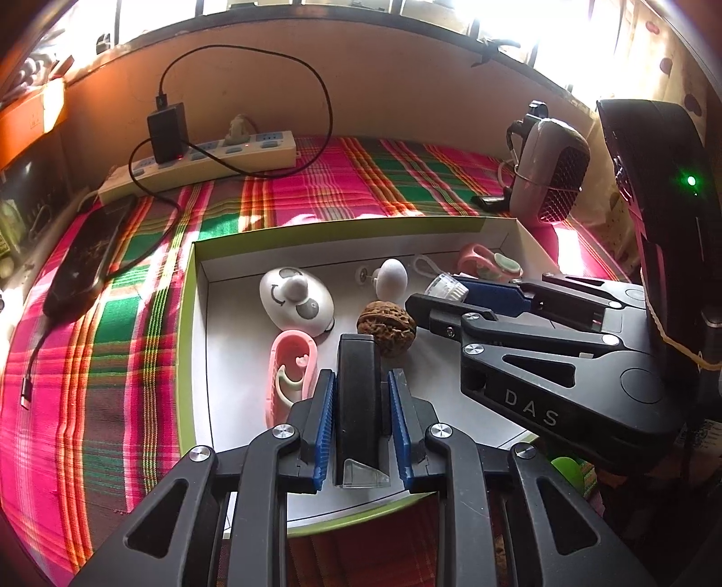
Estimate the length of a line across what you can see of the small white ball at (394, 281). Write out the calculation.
Physical size ~ 2.1 cm
Opposite edges: (373, 278), (407, 284)
Apparent size = sqrt((407 - 373)**2 + (284 - 278)**2) = 35 px
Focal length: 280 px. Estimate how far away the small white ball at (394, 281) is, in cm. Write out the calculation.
Depth = focal length * physical size / apparent size = 280 * 2.1 / 35 = 16.8 cm
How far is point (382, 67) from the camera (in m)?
0.294
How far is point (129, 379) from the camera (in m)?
0.115
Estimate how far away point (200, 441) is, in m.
0.091
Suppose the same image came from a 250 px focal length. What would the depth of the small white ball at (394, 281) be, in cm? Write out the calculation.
Depth = focal length * physical size / apparent size = 250 * 2.1 / 35 = 15.0 cm
